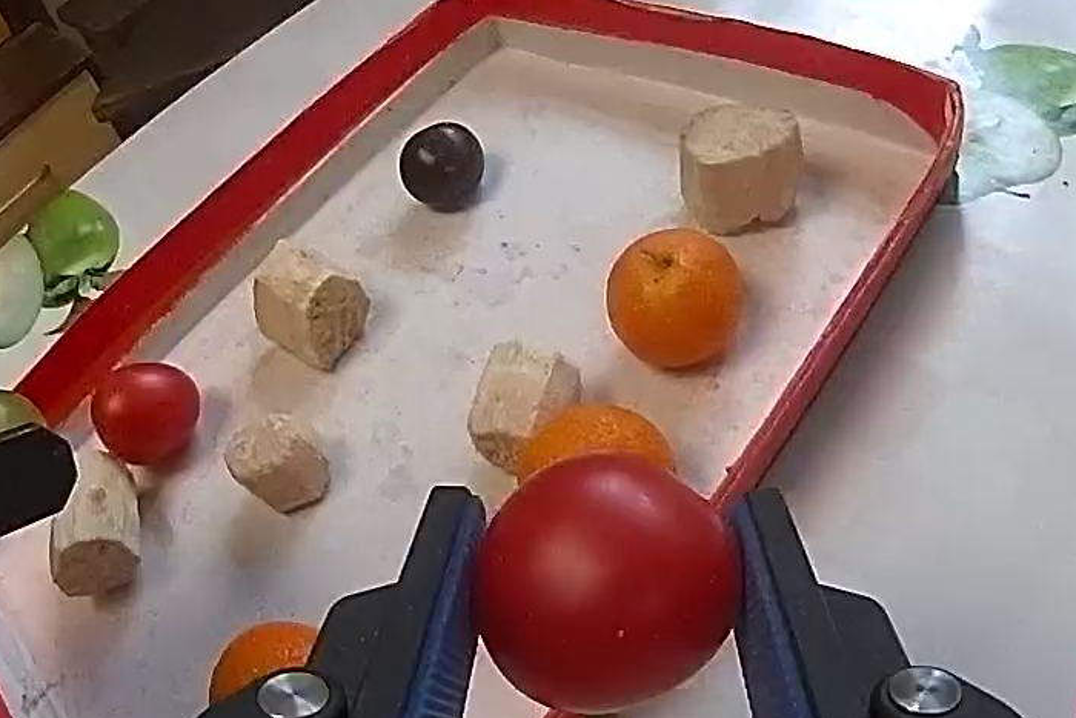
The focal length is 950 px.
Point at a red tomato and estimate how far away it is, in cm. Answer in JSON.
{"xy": [604, 575], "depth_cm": 10.4}
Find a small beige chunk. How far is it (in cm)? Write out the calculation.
Location: (741, 160)
Opposite edges: (740, 105), (740, 229)
Apparent size = 229 − 105 = 124 px
True size ≈ 3.6 cm
Depth = focal length × true size ÷ apparent size = 950 × 3.6 ÷ 124 = 27.6 cm
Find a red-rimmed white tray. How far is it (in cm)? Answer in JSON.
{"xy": [578, 91], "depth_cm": 34.4}
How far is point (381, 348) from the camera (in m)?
0.277
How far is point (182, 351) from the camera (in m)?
0.298
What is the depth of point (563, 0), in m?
0.341
